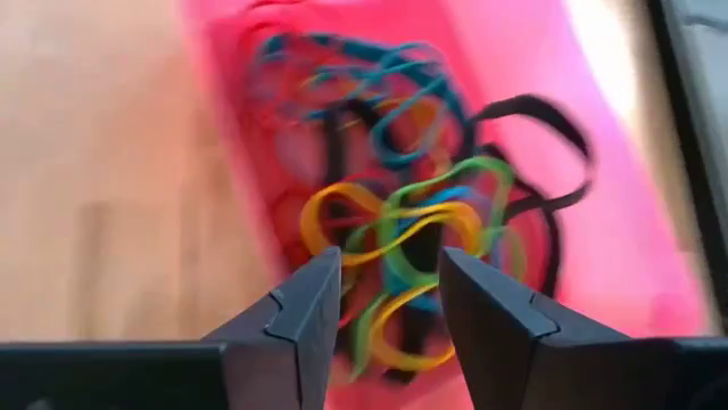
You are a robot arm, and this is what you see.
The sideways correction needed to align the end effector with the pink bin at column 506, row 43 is 9.2 cm right.
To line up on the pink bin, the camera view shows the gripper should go up.
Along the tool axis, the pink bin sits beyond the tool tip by 19.3 cm.
